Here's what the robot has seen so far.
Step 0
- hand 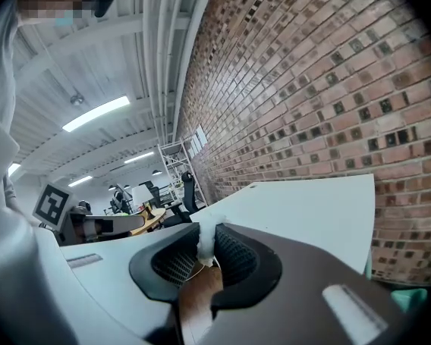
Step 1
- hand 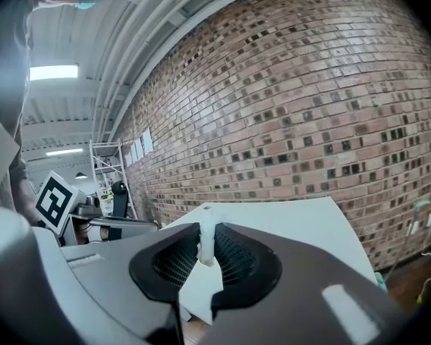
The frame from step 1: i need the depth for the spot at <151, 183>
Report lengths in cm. 136.2
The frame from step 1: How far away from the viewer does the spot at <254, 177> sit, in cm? 65.8
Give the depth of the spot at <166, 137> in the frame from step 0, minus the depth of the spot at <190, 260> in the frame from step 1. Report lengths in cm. 362.6
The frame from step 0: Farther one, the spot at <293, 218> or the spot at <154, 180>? spot at <154, 180>
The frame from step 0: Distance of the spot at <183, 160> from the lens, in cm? 285.5
